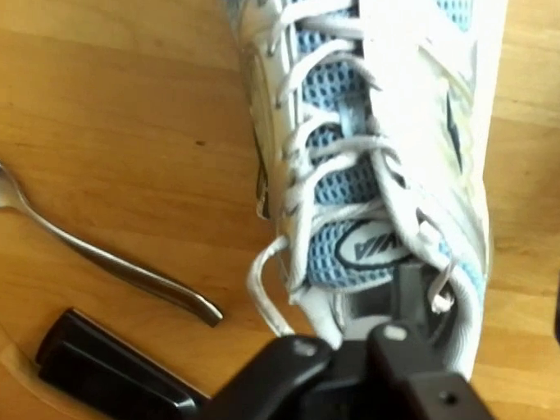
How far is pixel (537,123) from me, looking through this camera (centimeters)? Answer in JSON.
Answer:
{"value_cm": 32.6}
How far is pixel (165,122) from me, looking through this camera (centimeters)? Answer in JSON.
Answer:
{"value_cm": 36.6}
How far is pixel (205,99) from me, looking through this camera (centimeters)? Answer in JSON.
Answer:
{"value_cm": 35.5}
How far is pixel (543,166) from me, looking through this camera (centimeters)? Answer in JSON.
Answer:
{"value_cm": 33.6}
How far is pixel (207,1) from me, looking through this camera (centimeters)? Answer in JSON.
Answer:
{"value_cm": 33.0}
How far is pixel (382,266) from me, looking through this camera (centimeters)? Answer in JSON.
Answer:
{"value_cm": 20.9}
